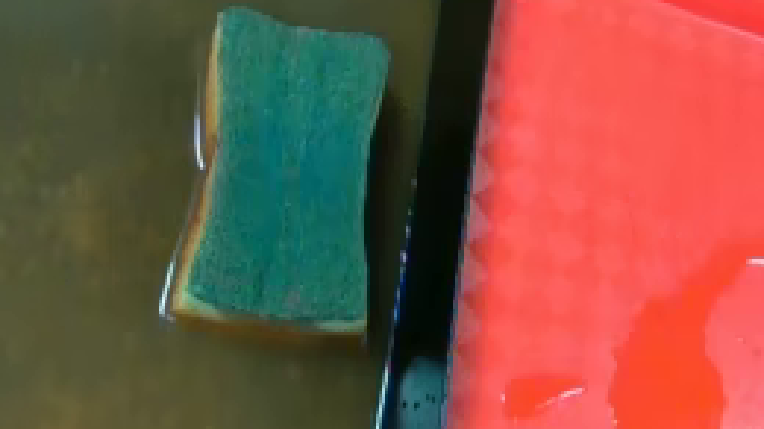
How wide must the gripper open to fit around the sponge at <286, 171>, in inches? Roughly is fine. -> Just about 2 inches.
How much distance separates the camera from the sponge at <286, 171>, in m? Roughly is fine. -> Around 0.27 meters.
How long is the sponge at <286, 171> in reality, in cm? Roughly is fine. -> Approximately 9 centimeters.
